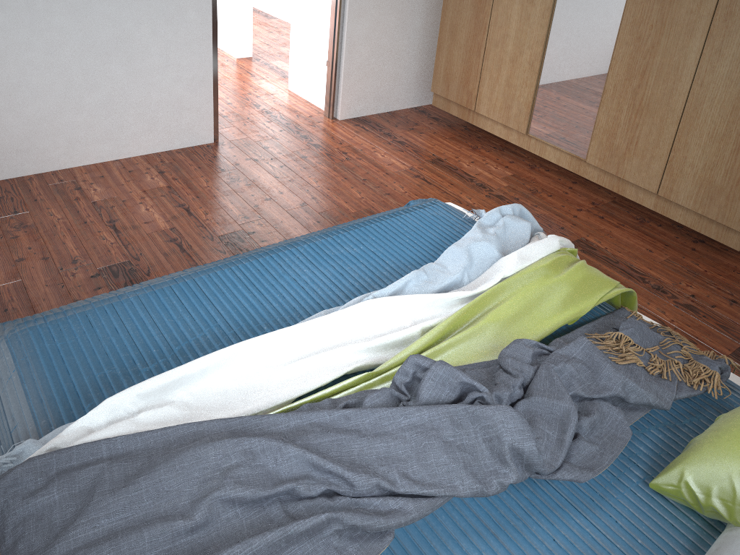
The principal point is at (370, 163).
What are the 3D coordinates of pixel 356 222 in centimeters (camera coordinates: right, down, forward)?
(-6, 25, 261)

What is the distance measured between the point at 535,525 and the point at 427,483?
297mm

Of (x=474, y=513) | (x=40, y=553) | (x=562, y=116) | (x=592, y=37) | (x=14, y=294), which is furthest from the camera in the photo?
(x=562, y=116)

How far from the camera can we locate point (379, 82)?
4.52 m

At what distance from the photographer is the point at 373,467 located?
136 cm

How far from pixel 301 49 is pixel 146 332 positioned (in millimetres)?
3128

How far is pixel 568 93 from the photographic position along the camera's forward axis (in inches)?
141

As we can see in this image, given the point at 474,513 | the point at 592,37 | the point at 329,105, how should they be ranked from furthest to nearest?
the point at 329,105, the point at 592,37, the point at 474,513

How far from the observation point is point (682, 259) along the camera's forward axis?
3.13 m

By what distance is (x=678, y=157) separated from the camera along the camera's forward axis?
10.3 feet

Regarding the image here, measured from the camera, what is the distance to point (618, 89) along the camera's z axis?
332 centimetres

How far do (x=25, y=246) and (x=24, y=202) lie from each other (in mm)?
408

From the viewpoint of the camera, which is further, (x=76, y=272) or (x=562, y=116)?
(x=562, y=116)

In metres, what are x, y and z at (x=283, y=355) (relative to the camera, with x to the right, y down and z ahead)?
(-0.24, 0.54, 1.77)

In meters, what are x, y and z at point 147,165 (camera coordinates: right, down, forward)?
(-1.25, 0.01, 3.54)

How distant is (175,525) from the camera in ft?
3.92

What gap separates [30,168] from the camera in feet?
10.8

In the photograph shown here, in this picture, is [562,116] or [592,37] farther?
[562,116]

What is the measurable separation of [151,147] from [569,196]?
2448mm

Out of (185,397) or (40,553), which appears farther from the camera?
(185,397)

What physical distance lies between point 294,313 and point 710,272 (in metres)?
2.15

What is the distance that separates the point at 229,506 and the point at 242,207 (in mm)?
2037

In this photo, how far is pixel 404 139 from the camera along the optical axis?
4.23 meters
